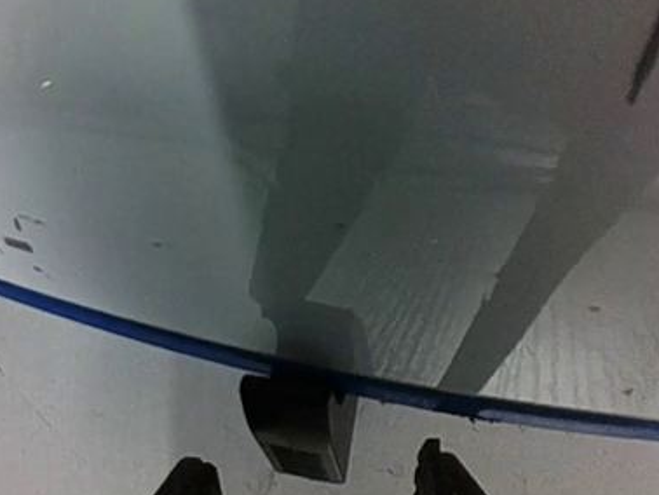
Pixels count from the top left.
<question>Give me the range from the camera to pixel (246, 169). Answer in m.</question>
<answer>0.061 metres</answer>
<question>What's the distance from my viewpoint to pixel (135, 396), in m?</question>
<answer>0.128 metres</answer>
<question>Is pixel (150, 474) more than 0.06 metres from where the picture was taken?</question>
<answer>yes</answer>
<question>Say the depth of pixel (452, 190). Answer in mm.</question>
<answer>56 millimetres</answer>
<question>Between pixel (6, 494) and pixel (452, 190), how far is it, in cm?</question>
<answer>14.6 centimetres</answer>
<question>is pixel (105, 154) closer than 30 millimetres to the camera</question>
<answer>no</answer>
